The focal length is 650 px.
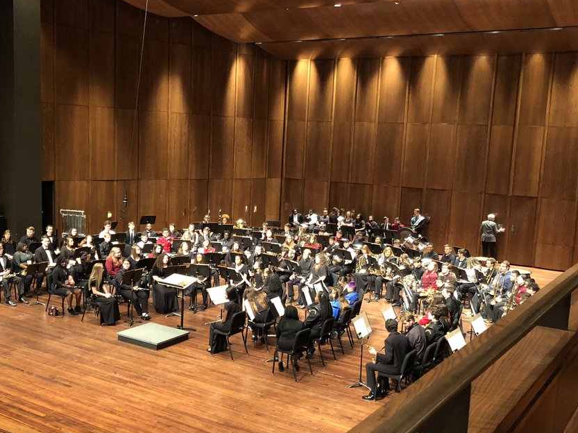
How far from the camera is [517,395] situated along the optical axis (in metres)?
2.12

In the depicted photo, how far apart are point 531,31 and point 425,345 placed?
479 inches

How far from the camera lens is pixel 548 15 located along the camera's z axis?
16492 millimetres

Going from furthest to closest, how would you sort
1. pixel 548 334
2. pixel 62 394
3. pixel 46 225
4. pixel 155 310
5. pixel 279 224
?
1. pixel 279 224
2. pixel 46 225
3. pixel 155 310
4. pixel 62 394
5. pixel 548 334

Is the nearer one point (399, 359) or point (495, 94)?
point (399, 359)

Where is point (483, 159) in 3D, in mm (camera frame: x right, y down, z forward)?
(6096, -1791, 20439)

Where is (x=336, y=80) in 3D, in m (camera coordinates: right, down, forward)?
(1.68, -4.84, 23.23)

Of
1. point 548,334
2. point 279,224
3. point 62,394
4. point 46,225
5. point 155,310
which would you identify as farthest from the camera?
point 279,224

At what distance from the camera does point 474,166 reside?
20.6 meters

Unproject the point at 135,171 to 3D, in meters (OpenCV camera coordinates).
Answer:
(-4.68, -1.36, 19.79)

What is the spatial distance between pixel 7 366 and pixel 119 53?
12.1 metres

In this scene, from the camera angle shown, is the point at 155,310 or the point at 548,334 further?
the point at 155,310

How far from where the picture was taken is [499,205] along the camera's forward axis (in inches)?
797

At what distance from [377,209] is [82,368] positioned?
14.9m

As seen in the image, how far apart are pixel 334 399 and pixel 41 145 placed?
11643 millimetres

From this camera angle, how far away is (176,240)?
14.8 m

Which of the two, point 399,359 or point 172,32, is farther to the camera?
point 172,32

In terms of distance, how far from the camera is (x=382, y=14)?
59.5 feet

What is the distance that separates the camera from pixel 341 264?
1448 centimetres

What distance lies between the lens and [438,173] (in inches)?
838

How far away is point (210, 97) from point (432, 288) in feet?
41.1

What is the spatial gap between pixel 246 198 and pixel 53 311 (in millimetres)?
12394

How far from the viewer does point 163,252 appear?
46.5 ft
